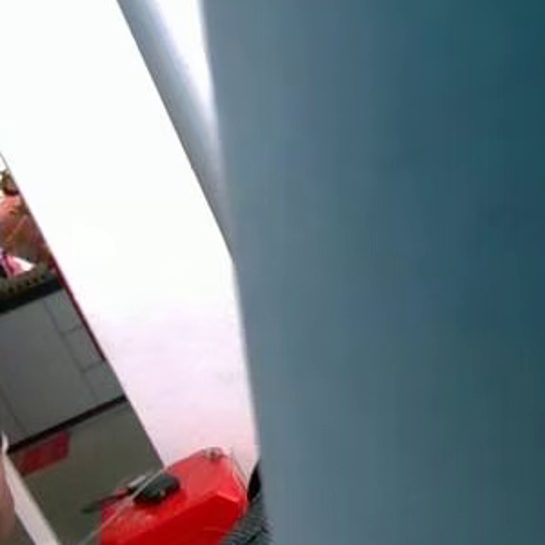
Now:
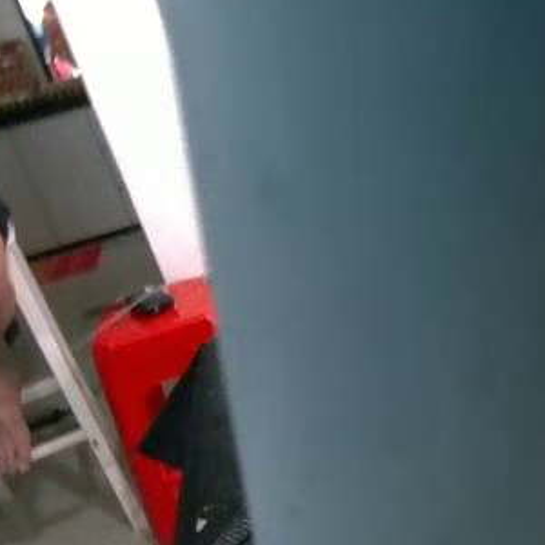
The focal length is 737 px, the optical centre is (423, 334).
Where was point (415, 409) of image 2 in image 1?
out of view
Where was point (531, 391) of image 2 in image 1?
out of view
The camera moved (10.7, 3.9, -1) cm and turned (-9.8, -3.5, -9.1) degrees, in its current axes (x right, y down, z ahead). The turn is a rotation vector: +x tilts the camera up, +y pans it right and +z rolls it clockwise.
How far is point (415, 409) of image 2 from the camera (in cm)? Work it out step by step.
In image 1: out of view, so can't triangulate
Depth ≈ 4.4 cm
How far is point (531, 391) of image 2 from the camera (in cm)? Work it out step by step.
In image 1: out of view, so can't triangulate
Depth ≈ 4.3 cm
